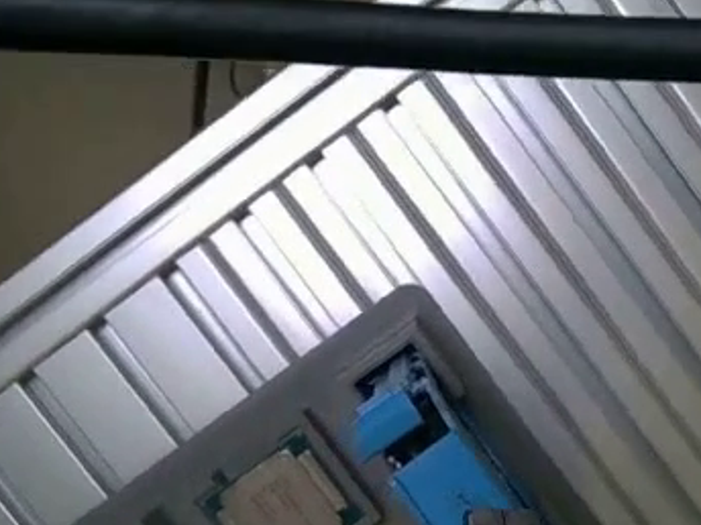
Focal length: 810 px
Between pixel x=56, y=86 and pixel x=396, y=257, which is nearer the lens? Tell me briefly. Pixel x=396, y=257 is closest.
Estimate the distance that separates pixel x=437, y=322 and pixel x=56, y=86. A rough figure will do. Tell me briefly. About 1.05 m apart.
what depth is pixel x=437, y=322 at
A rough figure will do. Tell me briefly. Somewhere near 0.34 m.
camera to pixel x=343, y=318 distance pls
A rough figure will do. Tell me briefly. Roughly 0.35 m.
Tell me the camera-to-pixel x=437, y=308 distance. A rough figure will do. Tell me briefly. 0.35 m, roughly.
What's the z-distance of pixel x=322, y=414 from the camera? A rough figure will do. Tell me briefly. 0.34 m from the camera.
